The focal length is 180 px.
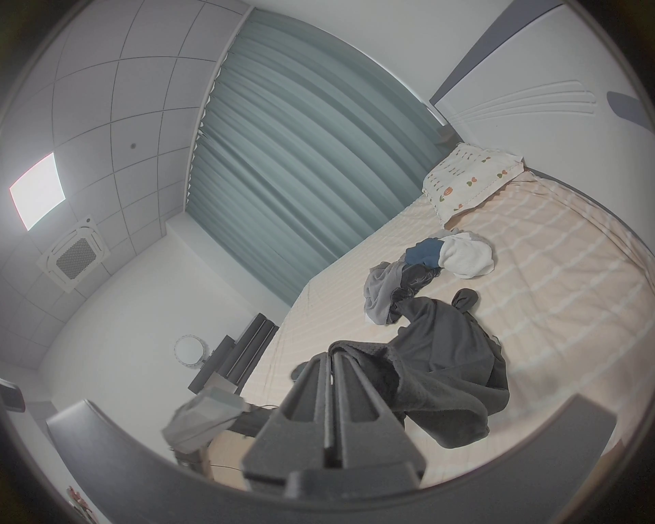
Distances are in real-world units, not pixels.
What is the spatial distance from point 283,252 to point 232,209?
99.2 cm

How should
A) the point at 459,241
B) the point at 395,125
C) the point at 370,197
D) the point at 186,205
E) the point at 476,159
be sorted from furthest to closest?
1. the point at 186,205
2. the point at 370,197
3. the point at 395,125
4. the point at 476,159
5. the point at 459,241

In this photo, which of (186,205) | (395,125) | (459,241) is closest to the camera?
(459,241)

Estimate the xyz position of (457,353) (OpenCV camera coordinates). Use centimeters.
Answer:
(25.5, 17.6, 27.1)

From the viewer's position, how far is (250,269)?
119.21 inches

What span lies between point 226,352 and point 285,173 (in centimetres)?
262.2

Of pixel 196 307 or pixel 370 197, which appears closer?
pixel 370 197

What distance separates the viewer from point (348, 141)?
136.8 cm

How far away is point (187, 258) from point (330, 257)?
2.700m

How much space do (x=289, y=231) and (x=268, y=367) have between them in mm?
1579

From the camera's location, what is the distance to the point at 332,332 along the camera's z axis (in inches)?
32.99

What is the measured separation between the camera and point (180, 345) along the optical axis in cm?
212.1

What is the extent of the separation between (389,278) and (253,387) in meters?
1.182

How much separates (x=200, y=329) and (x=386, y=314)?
3.078 metres

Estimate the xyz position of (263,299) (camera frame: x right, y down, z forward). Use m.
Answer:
(-1.134, 0.657, 3.043)

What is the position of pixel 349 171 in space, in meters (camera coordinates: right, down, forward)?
(0.212, -0.847, 1.527)

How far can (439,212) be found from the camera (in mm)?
686

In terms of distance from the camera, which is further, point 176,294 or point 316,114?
point 176,294

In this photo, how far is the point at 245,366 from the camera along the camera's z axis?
2318 mm

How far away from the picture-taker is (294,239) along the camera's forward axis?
7.389 feet

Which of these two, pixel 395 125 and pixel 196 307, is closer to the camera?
pixel 395 125

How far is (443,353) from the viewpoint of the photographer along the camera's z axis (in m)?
0.297

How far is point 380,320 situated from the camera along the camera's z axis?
56.8 centimetres
